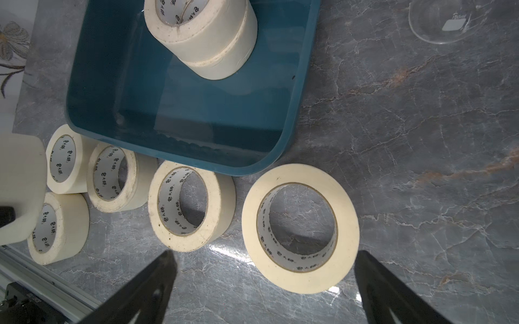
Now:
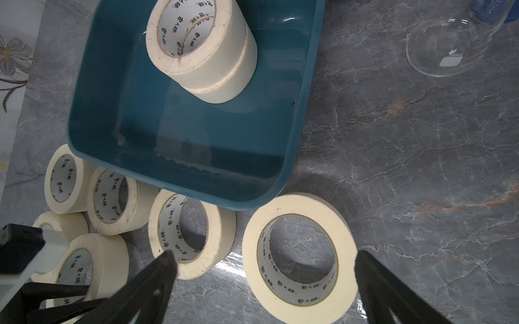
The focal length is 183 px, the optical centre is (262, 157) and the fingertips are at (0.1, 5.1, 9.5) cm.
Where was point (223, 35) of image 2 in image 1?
[222, 2]
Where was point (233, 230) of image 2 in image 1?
[233, 205]
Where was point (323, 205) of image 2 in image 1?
[323, 175]
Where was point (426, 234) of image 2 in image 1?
[426, 202]
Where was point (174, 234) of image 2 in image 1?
[174, 210]
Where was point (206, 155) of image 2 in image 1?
[206, 132]
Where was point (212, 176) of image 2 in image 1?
[211, 151]
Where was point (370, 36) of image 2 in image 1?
[371, 6]
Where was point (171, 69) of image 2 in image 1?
[170, 39]
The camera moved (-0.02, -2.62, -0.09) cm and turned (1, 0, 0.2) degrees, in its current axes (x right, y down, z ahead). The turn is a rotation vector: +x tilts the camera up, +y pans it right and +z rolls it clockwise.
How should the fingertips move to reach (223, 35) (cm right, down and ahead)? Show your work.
In image 1: (222, 2)
Lens distortion: small
With the camera's turn undone = (222, 2) rotated by (-1, 0, -0.2) degrees = (222, 8)
Parallax in y = 8 − 35 = -27 px
Pixels from centre = 8 − 157 = -149 px
Depth = (focal length × move down − pixels from centre × move ahead) ÷ parallax = (183 × (-2.62) − (-149) × (-0.09)) ÷ (-27) = (-479.46 − 13.41) ÷ (-27) = -492.87 ÷ (-27) = 18.3 cm
Right of the camera ≈ -3.9 cm
Down from the camera ≈ -11.4 cm
From the fingertips = (right, down, depth) − fingertips = (-3.9, -11.4, 18.3) − (0.1, 5.1, 9.5) = (-4.0, -16.5, 8.8) cm
If I closed now, would that point be between the fingertips? no
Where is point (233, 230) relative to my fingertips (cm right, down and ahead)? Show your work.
In image 1: (233, 205)
Lens distortion: small
With the camera's turn undone = (233, 205) rotated by (-1, 0, -0.2) degrees = (233, 209)
Parallax in y = 209 − 230 = -21 px
Pixels from centre = 209 − 157 = 52 px
Depth = (focal length × move down − pixels from centre × move ahead) ÷ parallax = (183 × (-2.62) − 52 × (-0.09)) ÷ (-21) = (-479.46 − (-4.68)) ÷ (-21) = -474.78 ÷ (-21) = 22.6 cm
Right of the camera ≈ -3.6 cm
Down from the camera ≈ 8.5 cm
From the fingertips = (right, down, depth) − fingertips = (-3.6, 8.5, 22.6) − (0.1, 5.1, 9.5) = (-3.7, 3.4, 13.1) cm
If I closed now, would that point be between the fingertips? no
